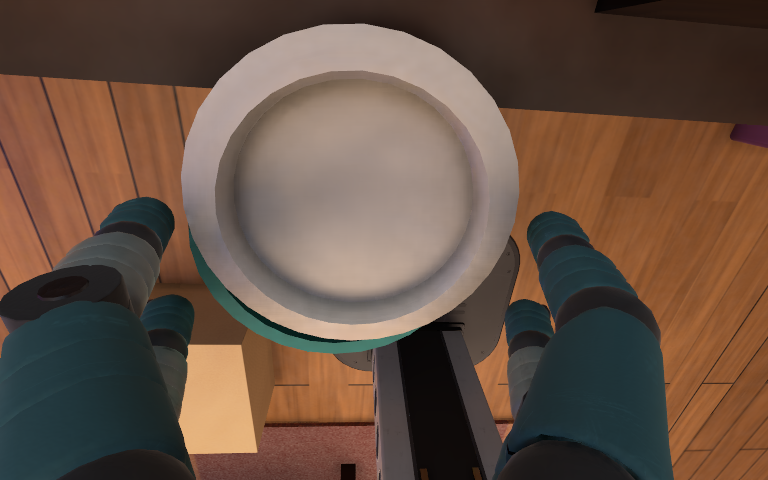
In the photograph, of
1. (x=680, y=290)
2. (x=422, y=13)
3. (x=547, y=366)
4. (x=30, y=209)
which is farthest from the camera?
(x=680, y=290)

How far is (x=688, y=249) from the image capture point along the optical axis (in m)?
1.11

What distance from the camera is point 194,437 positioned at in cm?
99.1

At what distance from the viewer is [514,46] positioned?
116mm

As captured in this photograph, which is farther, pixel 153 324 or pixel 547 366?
pixel 153 324

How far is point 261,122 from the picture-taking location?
101 millimetres

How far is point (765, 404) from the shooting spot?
1505 millimetres

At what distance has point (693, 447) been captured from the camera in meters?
1.62

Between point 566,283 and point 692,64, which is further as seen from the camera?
point 692,64

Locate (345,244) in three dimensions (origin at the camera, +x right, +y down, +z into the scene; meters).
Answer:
(-0.013, 0.002, 0.120)

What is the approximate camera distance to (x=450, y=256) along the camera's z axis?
125 mm

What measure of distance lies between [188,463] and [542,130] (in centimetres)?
100.0

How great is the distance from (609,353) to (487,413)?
0.69 m

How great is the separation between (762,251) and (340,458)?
1.66m

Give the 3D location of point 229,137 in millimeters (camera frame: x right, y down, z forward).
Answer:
(-40, -27, 92)

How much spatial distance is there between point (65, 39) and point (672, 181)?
1.28 meters

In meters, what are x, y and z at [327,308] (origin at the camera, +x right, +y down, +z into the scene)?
(-0.020, 0.024, 0.125)

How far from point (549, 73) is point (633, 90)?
0.03 m

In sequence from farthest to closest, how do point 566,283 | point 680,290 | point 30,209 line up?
1. point 680,290
2. point 30,209
3. point 566,283

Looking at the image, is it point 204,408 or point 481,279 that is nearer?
point 481,279

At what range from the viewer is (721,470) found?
1727 mm

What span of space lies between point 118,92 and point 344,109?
0.97m

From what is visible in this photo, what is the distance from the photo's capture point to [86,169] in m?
0.88
